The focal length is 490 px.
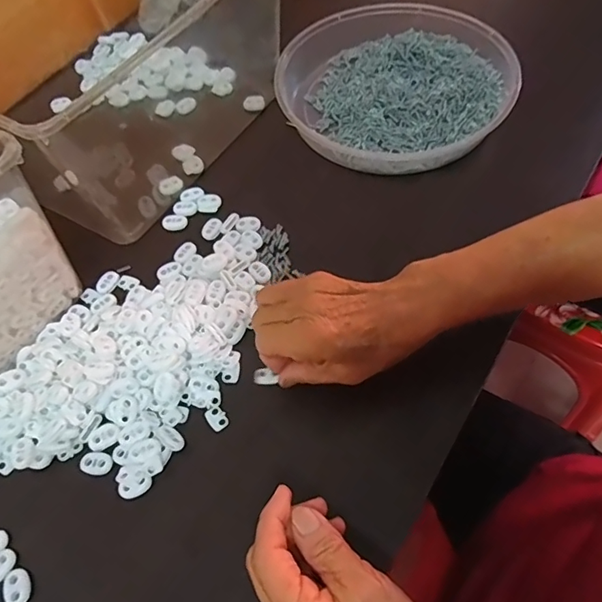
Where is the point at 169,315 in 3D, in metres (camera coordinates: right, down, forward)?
(-0.103, 0.012, 0.389)

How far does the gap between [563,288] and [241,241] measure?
0.260 meters

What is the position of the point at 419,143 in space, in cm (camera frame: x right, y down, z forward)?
(11.6, -15.2, 48.7)

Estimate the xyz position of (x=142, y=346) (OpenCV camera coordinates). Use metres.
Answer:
(-0.121, 0.036, 0.377)

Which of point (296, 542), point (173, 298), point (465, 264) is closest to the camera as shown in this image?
point (296, 542)

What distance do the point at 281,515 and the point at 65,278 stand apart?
26.9cm

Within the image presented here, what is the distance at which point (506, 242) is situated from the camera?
0.315 metres

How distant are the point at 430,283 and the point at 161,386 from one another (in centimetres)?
20.2

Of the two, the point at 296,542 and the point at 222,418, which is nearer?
the point at 296,542

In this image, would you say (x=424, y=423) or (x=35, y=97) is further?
(x=35, y=97)

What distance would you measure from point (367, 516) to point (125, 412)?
187mm

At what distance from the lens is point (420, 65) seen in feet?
1.787

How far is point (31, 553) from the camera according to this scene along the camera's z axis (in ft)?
1.041

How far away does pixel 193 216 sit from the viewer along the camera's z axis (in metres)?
0.469

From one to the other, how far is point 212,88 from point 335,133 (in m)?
0.159

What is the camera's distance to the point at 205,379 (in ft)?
1.204

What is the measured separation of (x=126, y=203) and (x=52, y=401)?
19.9cm

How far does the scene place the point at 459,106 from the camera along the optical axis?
490mm

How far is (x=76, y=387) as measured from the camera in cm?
35.9

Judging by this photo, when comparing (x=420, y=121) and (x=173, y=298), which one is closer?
(x=173, y=298)

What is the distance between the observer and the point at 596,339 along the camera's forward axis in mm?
695

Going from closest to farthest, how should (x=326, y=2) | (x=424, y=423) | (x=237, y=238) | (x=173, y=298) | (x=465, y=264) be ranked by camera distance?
1. (x=465, y=264)
2. (x=424, y=423)
3. (x=173, y=298)
4. (x=237, y=238)
5. (x=326, y=2)

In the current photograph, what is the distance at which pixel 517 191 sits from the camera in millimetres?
484
